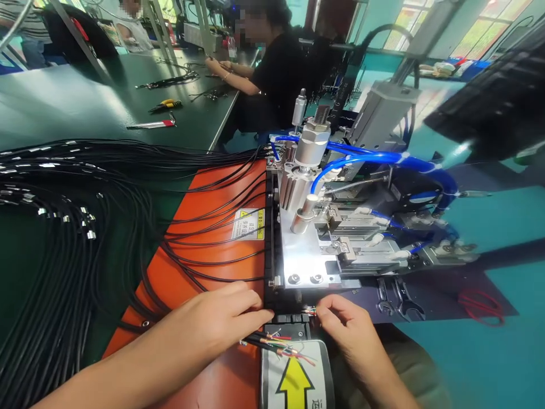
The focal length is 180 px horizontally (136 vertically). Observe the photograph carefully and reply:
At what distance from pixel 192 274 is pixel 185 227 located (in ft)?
0.323

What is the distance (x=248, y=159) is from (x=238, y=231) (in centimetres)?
23.7

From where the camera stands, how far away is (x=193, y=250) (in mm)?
259

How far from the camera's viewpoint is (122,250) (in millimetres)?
264

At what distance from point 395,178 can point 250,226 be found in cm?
23.9

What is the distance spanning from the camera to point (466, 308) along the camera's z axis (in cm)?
32.6

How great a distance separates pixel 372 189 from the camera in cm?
31.5

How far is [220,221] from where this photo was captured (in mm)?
307

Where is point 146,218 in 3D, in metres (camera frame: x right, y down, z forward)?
(-0.200, 0.029, 0.297)

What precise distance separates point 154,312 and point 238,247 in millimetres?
126

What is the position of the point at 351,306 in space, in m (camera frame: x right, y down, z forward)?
(0.094, 0.160, 0.206)

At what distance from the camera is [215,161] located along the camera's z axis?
0.419 metres

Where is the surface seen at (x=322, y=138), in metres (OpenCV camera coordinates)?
(0.040, -0.069, 0.141)

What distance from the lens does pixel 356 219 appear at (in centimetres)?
29.0

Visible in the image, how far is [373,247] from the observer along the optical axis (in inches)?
9.81

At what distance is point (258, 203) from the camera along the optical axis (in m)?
0.342
